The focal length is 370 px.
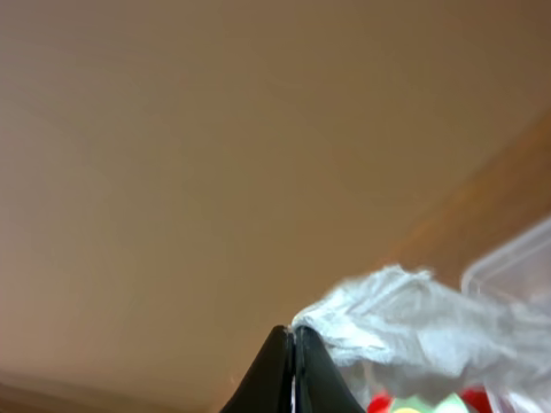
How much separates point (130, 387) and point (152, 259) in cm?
53.3

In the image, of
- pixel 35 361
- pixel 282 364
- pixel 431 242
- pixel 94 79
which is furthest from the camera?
pixel 35 361

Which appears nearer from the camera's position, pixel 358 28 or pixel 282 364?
pixel 282 364

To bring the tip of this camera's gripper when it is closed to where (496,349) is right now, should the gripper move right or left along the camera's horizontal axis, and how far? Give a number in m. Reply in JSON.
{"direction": "right", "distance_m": 0.197}

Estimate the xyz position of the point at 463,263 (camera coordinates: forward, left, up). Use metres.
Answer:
(0.445, -0.231, -0.070)

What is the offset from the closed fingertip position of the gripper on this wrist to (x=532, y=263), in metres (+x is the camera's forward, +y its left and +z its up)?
(0.209, -0.214, -0.014)

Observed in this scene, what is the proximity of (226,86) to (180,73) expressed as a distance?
0.167 ft

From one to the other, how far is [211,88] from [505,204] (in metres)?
0.365

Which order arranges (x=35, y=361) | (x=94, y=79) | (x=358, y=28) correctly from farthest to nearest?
(x=35, y=361) → (x=94, y=79) → (x=358, y=28)

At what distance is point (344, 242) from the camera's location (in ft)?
1.910

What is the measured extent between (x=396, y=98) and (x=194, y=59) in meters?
0.227

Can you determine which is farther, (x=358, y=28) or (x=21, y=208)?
(x=21, y=208)

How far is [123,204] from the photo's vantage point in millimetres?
544

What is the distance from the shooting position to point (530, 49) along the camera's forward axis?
1.230 ft

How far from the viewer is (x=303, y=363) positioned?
7.2cm

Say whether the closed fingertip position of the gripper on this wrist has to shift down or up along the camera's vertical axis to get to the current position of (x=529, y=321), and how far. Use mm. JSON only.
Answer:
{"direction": "down", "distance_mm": 73}

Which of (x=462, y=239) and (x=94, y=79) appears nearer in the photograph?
(x=94, y=79)

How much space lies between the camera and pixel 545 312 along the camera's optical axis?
1.088 ft

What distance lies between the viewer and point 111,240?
0.595m

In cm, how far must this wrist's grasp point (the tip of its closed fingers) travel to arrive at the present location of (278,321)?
67.3

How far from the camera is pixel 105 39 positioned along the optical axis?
1.282 feet

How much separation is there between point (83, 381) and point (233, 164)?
79.8cm

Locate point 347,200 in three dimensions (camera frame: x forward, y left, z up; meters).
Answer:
(0.525, -0.102, 0.009)

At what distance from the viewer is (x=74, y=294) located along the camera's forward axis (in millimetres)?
697

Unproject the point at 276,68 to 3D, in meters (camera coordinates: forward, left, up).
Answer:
(0.400, -0.001, 0.149)

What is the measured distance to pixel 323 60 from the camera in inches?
15.41

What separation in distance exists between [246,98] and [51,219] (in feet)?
1.196
